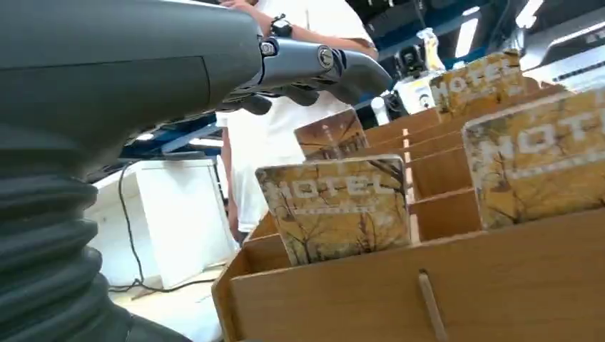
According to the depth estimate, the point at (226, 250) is 67.5 centimetres from the camera.
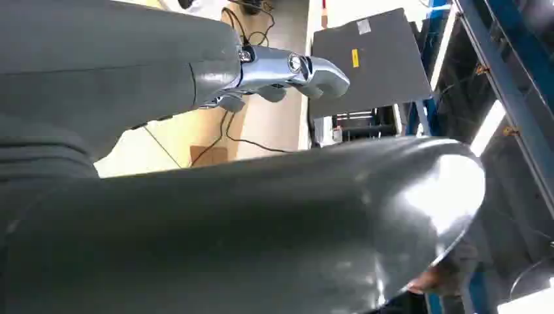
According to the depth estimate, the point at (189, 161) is 60.0 centimetres from the camera.
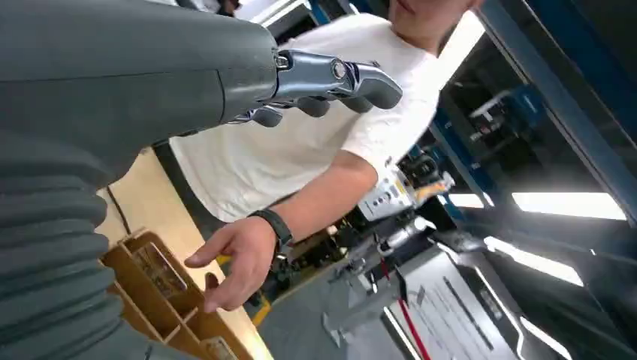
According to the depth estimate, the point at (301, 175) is 78.1 centimetres from the camera.
